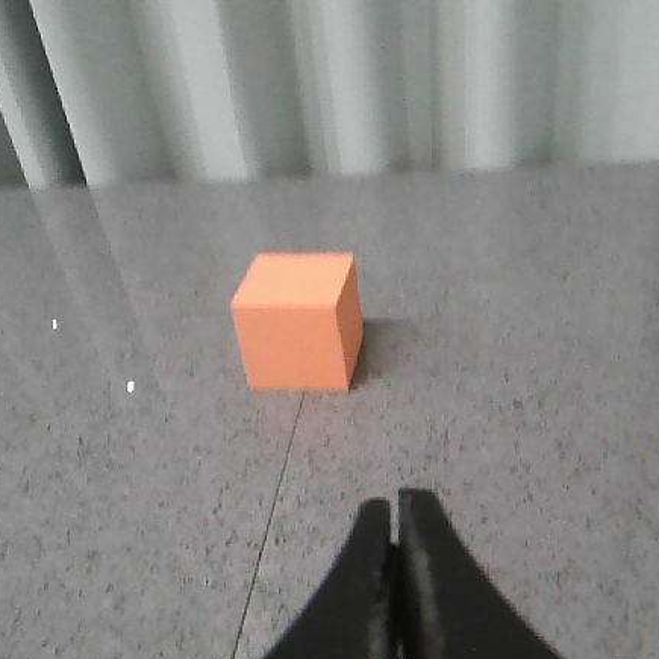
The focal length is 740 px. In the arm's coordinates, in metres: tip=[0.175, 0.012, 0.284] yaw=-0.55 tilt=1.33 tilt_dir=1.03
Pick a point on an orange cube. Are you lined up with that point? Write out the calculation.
Orange cube: pixel (297, 317)
Spot straight below the gripper: below the picture
Offset right in the picture ≈ -0.063 m
Offset up in the picture ≈ 0.271 m
Picture right, in the arm's axes = (cos(yaw), sin(yaw)) = (cos(-0.55), sin(-0.55)) = (0.853, -0.523)
Picture up, in the arm's axes = (-sin(yaw), cos(yaw)) = (0.523, 0.853)
Move = offset right × picture right + offset up × picture up = -0.063 × (0.853, -0.523) + 0.271 × (0.523, 0.853) = (0.088, 0.264) m
Goal = tip + move = (0.175, 0.012) + (0.088, 0.264) = (0.263, 0.276) m
Distance to move = √(0.088² + 0.264²) = 0.278 m
Lined up (within 0.02 m)? 0.278 ≥ 0.02, so no
